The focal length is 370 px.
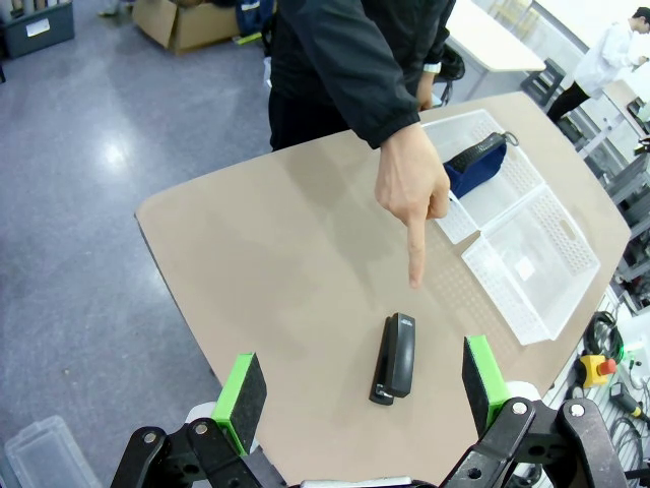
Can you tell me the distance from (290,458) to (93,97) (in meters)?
2.020

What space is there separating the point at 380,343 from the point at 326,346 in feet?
0.252

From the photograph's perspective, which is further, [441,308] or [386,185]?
[441,308]

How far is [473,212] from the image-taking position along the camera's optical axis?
0.662 meters

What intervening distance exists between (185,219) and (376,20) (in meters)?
0.485

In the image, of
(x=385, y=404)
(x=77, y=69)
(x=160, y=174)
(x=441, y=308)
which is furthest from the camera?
(x=77, y=69)

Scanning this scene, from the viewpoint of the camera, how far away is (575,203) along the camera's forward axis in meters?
0.823

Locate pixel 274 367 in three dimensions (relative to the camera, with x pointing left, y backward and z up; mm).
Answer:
(62, -432, -144)

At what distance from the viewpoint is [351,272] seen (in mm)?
526

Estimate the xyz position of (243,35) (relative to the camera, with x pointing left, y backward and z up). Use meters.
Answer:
(0.539, -2.096, 1.405)

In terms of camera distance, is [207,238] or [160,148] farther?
[160,148]

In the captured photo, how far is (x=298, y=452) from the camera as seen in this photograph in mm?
392

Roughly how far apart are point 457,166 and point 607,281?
551mm

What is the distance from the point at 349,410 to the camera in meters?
0.434

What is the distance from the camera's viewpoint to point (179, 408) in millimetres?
1102

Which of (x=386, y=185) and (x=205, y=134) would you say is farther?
(x=205, y=134)

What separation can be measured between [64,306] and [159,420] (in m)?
0.553

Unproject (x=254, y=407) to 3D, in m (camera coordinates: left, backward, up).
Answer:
(0.026, -0.125, -0.058)

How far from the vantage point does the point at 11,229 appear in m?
1.161

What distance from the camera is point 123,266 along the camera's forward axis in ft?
4.153

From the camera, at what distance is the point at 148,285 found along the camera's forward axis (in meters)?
1.268

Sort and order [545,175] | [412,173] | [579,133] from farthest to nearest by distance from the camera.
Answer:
[579,133]
[545,175]
[412,173]

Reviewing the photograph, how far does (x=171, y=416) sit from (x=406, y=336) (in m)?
0.990
